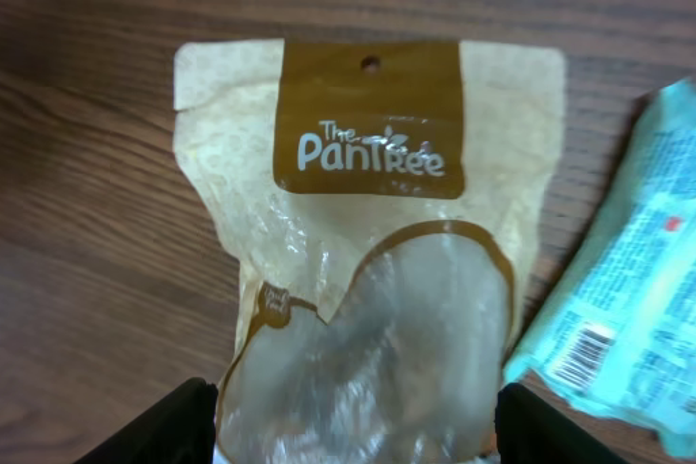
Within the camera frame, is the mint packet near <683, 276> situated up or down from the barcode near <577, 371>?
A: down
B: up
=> B
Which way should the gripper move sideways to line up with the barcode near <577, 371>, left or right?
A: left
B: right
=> B
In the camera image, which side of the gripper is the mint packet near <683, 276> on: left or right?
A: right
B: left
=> A
